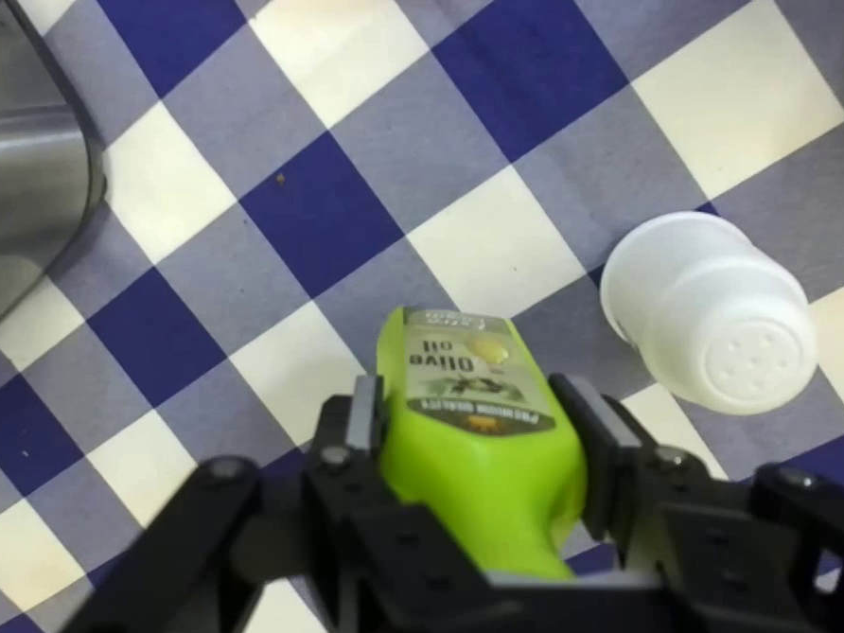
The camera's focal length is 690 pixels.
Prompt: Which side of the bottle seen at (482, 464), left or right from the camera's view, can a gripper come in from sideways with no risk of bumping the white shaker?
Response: left

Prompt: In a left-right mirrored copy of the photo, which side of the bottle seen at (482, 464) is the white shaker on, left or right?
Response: left

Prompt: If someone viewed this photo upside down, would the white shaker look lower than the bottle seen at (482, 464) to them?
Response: yes

